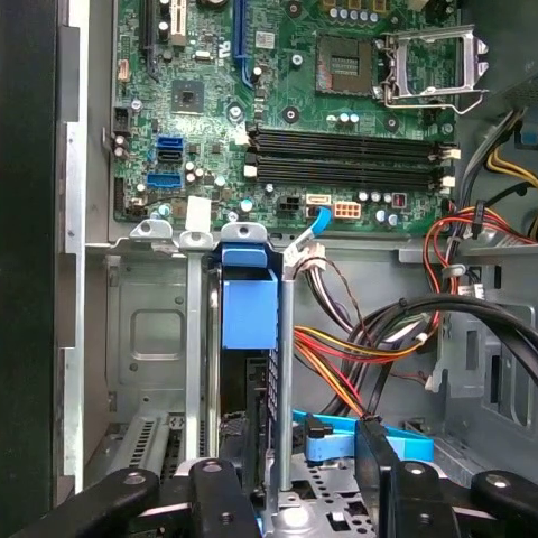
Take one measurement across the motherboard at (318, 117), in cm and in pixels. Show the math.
Real span ≈ 24.5 cm
Endpoints: (112, 117), (454, 117)
Span in pixels = 454 - 112 = 342 px
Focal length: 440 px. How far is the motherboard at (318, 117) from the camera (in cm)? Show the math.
Depth = focal length × real span / span in pixels = 440 × 24.5 / 342 = 31.5 cm
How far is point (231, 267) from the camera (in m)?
0.170
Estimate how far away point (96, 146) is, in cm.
26.2
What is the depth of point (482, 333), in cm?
29.2
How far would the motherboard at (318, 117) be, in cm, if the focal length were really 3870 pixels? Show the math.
Depth = focal length × real span / span in pixels = 3870 × 24.5 / 342 = 277.2 cm
